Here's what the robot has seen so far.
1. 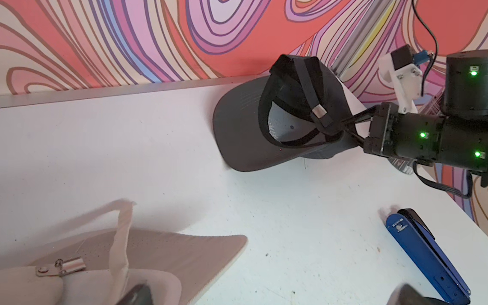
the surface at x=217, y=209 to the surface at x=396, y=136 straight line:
9.9 in.
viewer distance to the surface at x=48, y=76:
16.2 in.
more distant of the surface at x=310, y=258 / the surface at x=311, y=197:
The surface at x=311, y=197.
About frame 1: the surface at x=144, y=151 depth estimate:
15.9 in.
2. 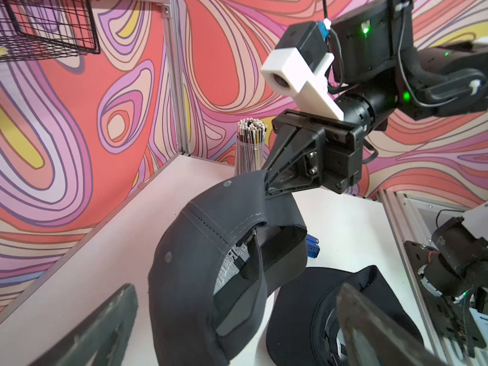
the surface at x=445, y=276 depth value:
16.2 in.
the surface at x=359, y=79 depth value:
9.4 in.
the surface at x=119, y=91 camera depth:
20.1 in.
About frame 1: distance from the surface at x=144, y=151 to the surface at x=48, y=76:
6.4 in.
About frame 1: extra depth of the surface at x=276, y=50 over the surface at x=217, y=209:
10.0 in.
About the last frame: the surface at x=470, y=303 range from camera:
16.3 in.
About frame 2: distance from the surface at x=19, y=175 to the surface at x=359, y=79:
21.9 in.
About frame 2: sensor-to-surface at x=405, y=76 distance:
9.3 in.
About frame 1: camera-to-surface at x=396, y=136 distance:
14.1 in.
